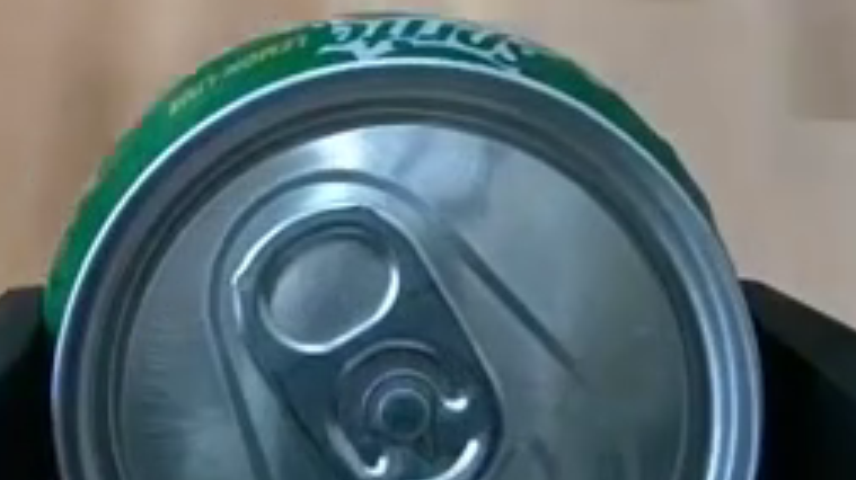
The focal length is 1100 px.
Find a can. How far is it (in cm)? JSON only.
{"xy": [407, 363], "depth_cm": 9.5}
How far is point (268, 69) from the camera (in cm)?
9.5
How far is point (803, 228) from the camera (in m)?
0.421
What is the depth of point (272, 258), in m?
0.095
